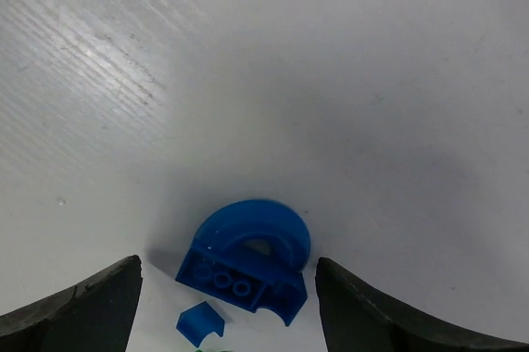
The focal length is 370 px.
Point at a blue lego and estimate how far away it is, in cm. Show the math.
Location: (245, 259)
Endpoints: (198, 230), (300, 272)
Apparent span = sqrt((300 - 198)**2 + (272 - 230)**2) = 110 px
Real span ~ 4.4 cm
Distance from the camera = focal length * real span / apparent span = 370 * 4.4 / 110 = 14.8 cm
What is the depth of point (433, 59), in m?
0.110
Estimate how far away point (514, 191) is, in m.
0.128
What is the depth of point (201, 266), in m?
0.137
